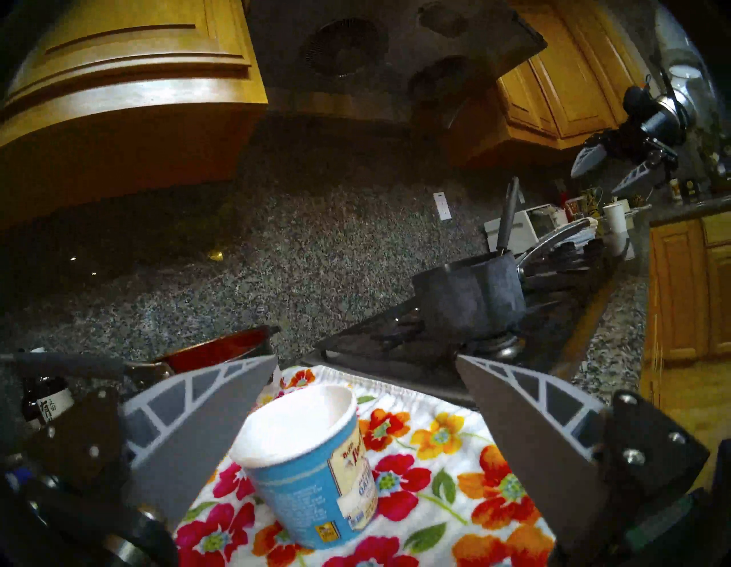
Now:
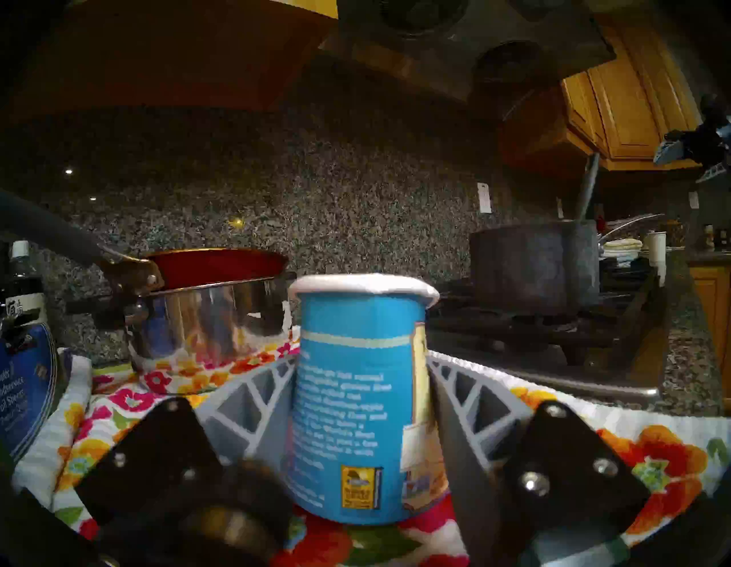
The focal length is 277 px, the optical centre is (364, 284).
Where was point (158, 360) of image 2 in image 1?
hidden
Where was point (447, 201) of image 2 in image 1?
[406, 218]
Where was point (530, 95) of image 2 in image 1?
[469, 100]
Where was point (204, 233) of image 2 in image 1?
[192, 303]
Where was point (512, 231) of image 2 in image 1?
[438, 278]
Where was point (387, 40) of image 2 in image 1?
[322, 86]
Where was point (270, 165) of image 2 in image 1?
[239, 229]
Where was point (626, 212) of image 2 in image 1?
[588, 182]
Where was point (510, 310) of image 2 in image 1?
[450, 338]
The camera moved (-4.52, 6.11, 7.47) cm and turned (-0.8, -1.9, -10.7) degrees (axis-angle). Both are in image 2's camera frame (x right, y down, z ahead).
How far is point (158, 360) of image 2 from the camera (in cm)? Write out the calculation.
Match in image 1: hidden, so can't triangulate
Depth by eye ≈ 24.2 cm
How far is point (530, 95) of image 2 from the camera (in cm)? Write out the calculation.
Match in image 1: (469, 100)
Lens distortion: too large to triangulate
Depth by eye ≈ 89.4 cm
